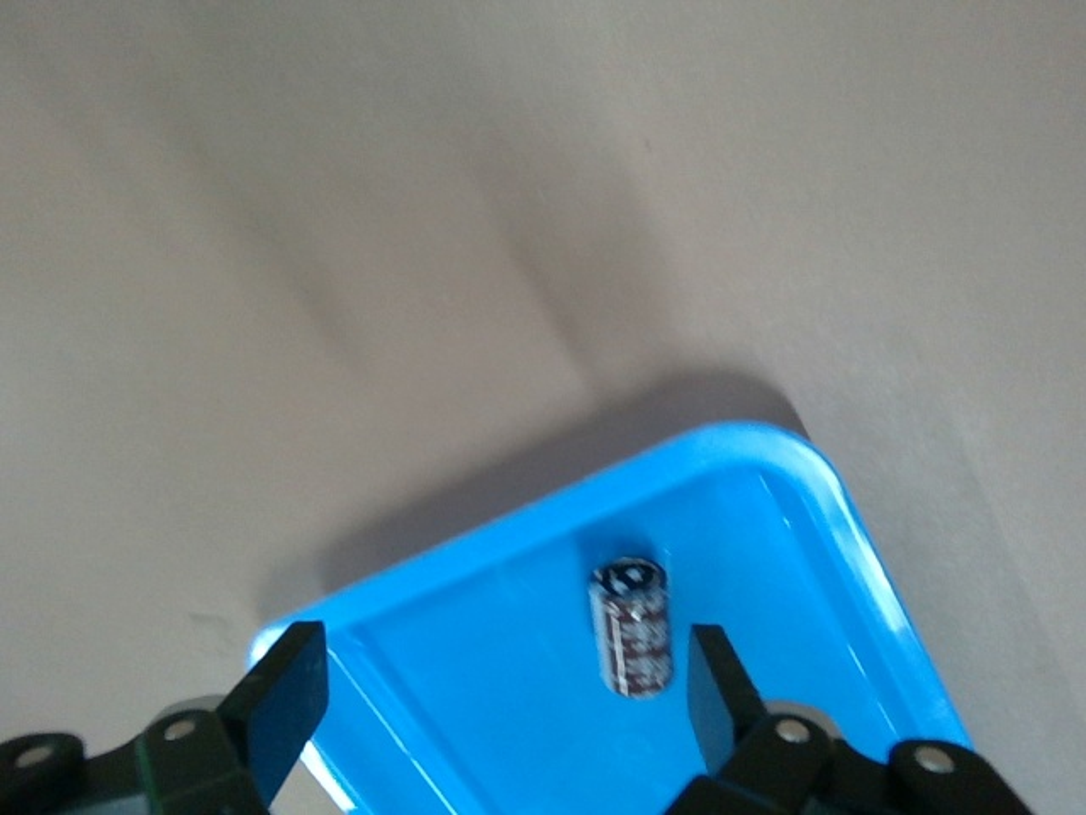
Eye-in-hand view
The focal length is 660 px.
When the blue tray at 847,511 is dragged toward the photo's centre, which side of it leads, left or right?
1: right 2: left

2

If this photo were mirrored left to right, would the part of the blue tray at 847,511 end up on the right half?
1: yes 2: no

2

